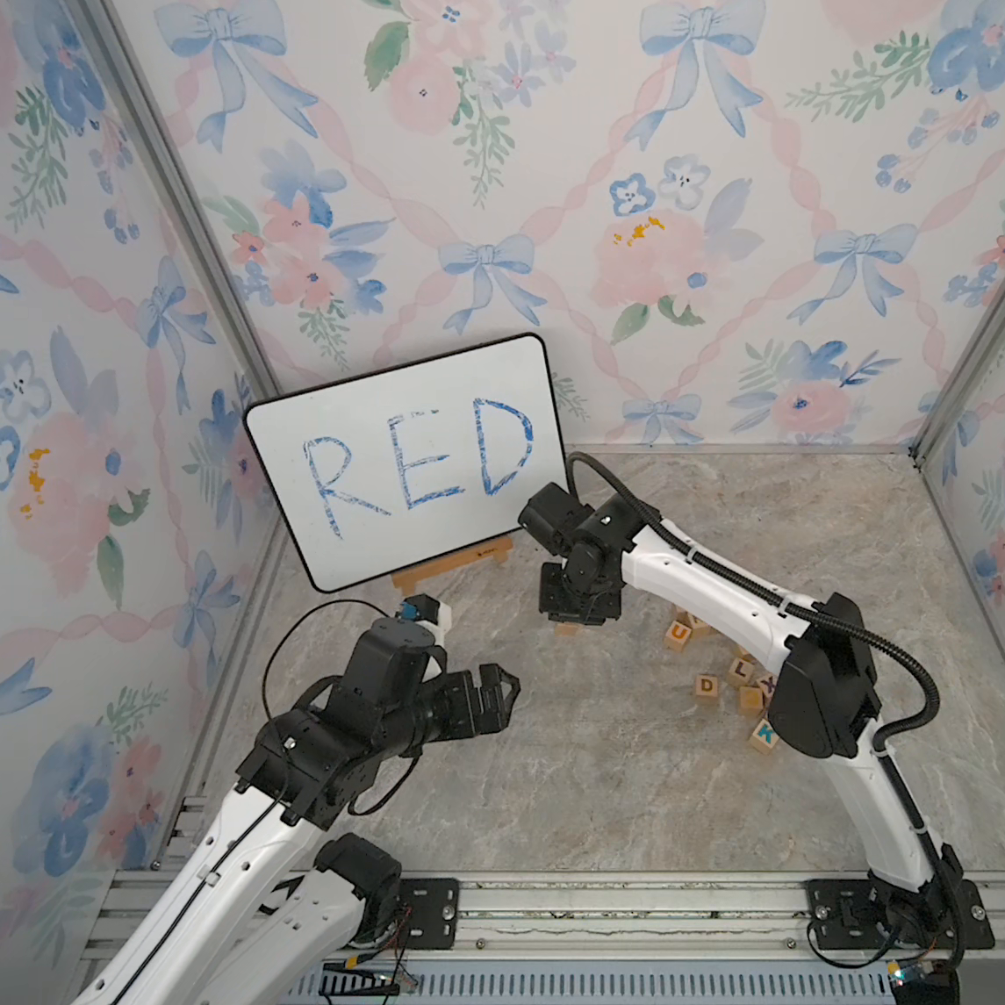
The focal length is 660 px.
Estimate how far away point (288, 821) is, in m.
0.468
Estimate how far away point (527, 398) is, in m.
0.956
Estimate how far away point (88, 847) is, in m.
0.736
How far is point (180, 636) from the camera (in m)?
0.910
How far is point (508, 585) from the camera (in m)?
1.047
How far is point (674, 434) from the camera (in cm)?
125.5
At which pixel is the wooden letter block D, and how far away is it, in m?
(706, 684), 0.915 m
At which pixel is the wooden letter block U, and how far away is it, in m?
(677, 636), 0.964 m
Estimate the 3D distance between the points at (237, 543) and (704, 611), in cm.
82.9
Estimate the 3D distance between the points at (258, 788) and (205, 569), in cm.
60.2
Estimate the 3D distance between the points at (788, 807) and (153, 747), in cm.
82.6
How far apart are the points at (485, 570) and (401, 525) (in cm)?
17.1
